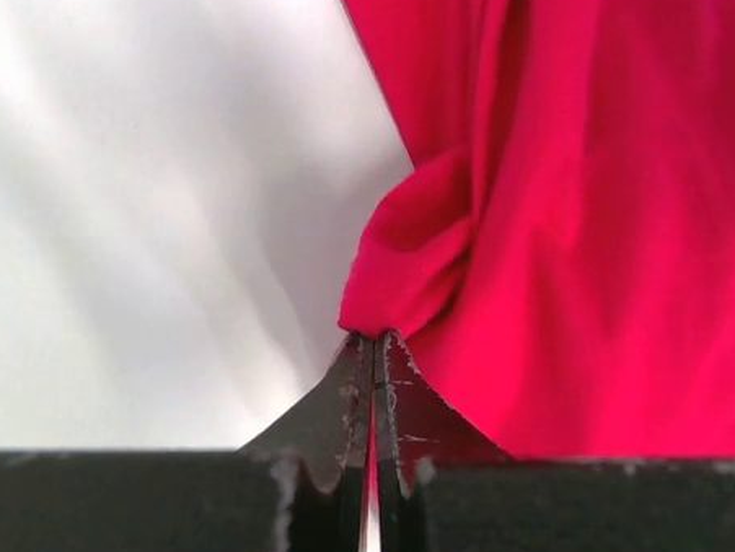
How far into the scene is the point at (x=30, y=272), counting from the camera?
about 18.2 centimeters
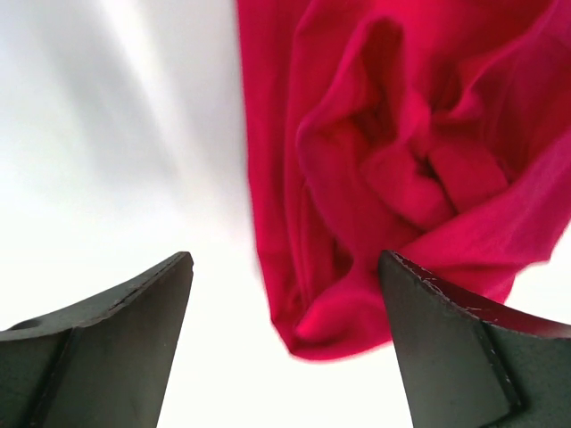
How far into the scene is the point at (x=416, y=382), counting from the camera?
about 10.8 centimeters
